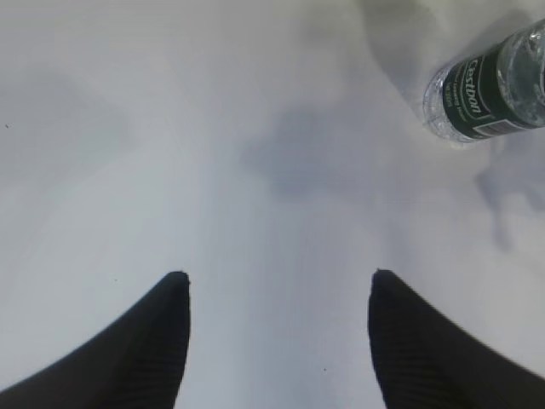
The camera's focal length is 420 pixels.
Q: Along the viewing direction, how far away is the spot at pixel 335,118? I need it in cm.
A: 29.7 cm
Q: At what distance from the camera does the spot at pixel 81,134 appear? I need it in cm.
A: 26.2 cm
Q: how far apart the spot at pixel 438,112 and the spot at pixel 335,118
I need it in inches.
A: 2.9 in
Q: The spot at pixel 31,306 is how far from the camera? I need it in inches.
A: 10.0 in
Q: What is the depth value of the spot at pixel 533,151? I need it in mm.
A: 333 mm
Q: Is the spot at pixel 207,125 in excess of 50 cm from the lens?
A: No
